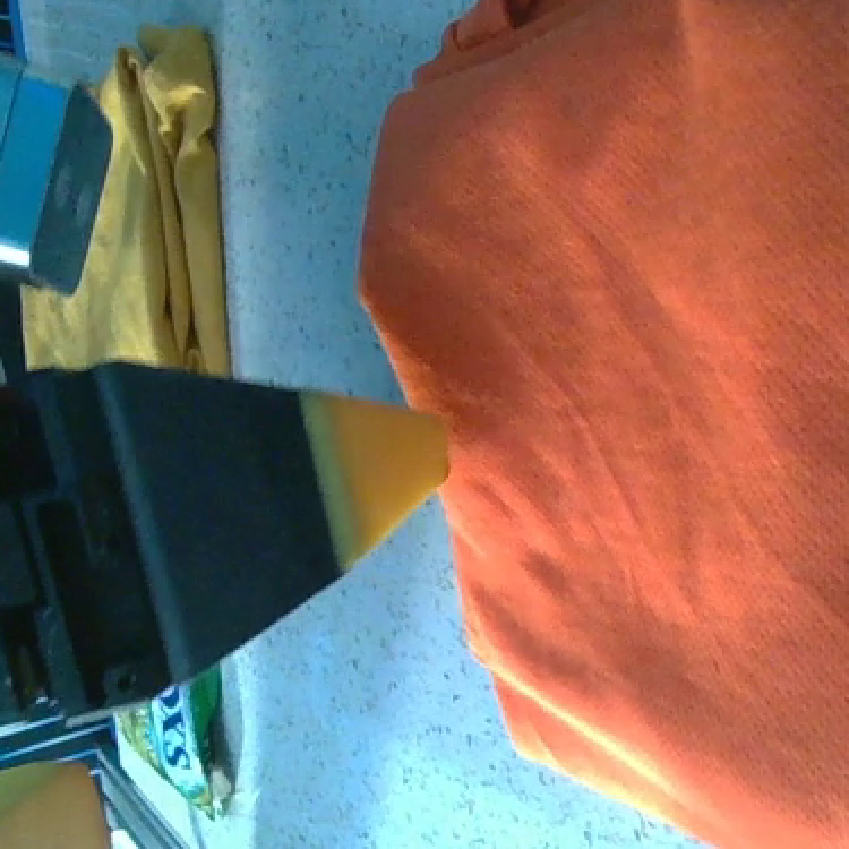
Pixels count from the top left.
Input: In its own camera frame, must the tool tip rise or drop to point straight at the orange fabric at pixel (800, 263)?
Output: Up
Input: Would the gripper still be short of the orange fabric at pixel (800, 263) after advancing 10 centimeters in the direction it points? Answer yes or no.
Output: No
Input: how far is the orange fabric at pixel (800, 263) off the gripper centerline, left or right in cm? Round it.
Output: 4 centimeters right
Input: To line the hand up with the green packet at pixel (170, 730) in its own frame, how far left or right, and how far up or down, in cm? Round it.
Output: 19 centimeters left and 27 centimeters down
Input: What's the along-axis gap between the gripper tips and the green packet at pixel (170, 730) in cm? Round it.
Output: 30 centimeters
